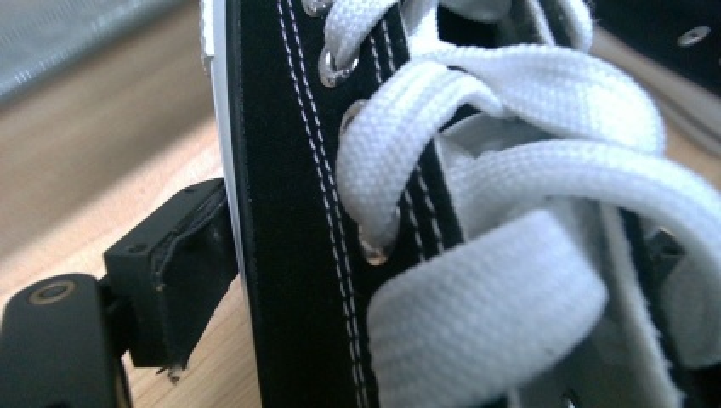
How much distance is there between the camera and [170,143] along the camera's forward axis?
17.1 centimetres

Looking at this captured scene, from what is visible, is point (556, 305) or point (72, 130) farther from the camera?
point (72, 130)

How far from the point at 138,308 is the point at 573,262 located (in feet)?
0.24

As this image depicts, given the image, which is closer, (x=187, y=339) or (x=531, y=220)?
(x=531, y=220)

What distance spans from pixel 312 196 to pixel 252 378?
0.12 metres

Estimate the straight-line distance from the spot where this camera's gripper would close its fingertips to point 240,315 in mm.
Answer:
94

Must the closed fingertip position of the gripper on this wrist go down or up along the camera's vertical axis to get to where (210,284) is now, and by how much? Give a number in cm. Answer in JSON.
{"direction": "down", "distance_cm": 2.4}

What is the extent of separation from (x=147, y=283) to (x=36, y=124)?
0.481 feet

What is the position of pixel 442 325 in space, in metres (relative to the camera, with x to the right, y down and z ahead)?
(0.011, 0.016, 0.049)

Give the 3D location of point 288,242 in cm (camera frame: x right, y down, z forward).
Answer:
(-1.5, 0.8, 7.4)

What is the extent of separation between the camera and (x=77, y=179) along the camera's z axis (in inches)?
6.29

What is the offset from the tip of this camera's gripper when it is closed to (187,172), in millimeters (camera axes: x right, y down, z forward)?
(-84, -10, 62)

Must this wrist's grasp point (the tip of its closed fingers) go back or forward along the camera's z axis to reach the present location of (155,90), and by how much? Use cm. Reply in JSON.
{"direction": "forward", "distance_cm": 6.7}

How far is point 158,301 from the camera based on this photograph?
70mm

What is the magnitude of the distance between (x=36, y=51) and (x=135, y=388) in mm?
153

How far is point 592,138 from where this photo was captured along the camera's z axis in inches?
2.07

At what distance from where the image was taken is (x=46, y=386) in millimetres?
49

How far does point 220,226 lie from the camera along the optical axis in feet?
0.29

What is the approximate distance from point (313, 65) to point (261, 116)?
0.01 meters

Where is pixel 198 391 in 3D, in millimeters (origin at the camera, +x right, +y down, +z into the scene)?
(-67, 78, 152)

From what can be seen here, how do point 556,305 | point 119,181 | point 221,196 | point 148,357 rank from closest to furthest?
1. point 556,305
2. point 148,357
3. point 221,196
4. point 119,181

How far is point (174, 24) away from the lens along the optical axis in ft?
0.60

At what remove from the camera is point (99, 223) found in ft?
0.52

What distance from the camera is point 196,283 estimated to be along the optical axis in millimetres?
81

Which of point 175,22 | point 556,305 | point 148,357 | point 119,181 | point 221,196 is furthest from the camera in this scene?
point 175,22

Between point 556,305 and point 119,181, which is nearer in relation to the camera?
point 556,305
